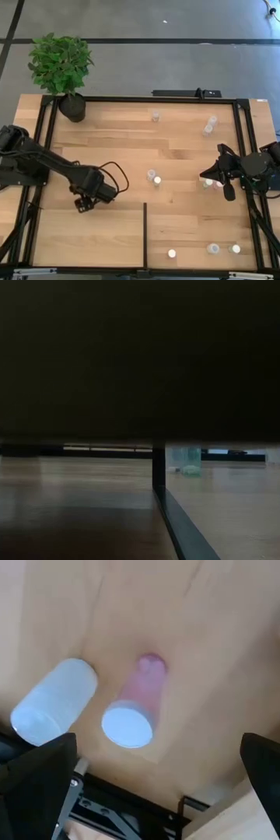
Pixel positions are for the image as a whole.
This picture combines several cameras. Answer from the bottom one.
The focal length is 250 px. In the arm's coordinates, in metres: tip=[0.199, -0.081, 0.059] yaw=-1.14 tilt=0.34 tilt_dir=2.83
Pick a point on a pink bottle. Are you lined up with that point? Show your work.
Pink bottle: at (136, 706)
Where the gripper would land: (165, 715)
Error right in the picture ≈ -0.013 m
Error up in the picture ≈ 0.009 m
Picture right, in the arm's axes = (cos(yaw), sin(yaw)) = (cos(-1.14), sin(-1.14)) = (0.418, -0.909)
Picture up, in the arm's axes = (-sin(yaw), cos(yaw)) = (0.909, 0.418)
Move = error right * picture right + error up * picture up = -0.013 * (0.418, -0.909) + 0.009 * (0.909, 0.418) = (0.003, 0.016) m
Goal = tip + move = (0.199, -0.081) + (0.003, 0.016) = (0.202, -0.065) m
Length of the move = sqrt(0.003^2 + 0.016^2) = 0.016 m
Lined up (within 0.02 m)? 0.016 < 0.02, so yes
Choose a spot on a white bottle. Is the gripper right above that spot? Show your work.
White bottle: at (55, 706)
Where the gripper would land: (165, 715)
Error right in the picture ≈ -0.064 m
Error up in the picture ≈ -0.006 m (as if seen from straight overhead; perspective puts the point's pixel above the landing spot)
Picture right, in the arm's axes = (cos(yaw), sin(yaw)) = (cos(-1.14), sin(-1.14)) = (0.418, -0.909)
Picture up, in the arm's axes = (-sin(yaw), cos(yaw)) = (0.909, 0.418)
Move = error right * picture right + error up * picture up = -0.064 * (0.418, -0.909) + (-0.006) * (0.909, 0.418) = (-0.032, 0.056) m
Goal = tip + move = (0.199, -0.081) + (-0.032, 0.056) = (0.167, -0.025) m
Length of the move = sqrt((-0.032)^2 + 0.056^2) = 0.064 m
Lined up (within 0.02 m)? 0.064 >= 0.02, so no
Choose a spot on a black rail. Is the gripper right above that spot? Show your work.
Black rail: at (125, 793)
Where the gripper would land: (165, 715)
Error right in the picture ≈ -0.040 m
Error up in the picture ≈ -0.152 m
Picture right, in the arm's axes = (cos(yaw), sin(yaw)) = (cos(-1.14), sin(-1.14)) = (0.418, -0.909)
Picture up, in the arm's axes = (-sin(yaw), cos(yaw)) = (0.909, 0.418)
Move = error right * picture right + error up * picture up = -0.040 * (0.418, -0.909) + (-0.152) * (0.909, 0.418) = (-0.155, -0.027) m
Goal = tip + move = (0.199, -0.081) + (-0.155, -0.027) = (0.044, -0.108) m
Length of the move = sqrt((-0.155)^2 + (-0.027)^2) = 0.157 m
Lined up (within 0.02 m)? 0.157 >= 0.02, so no
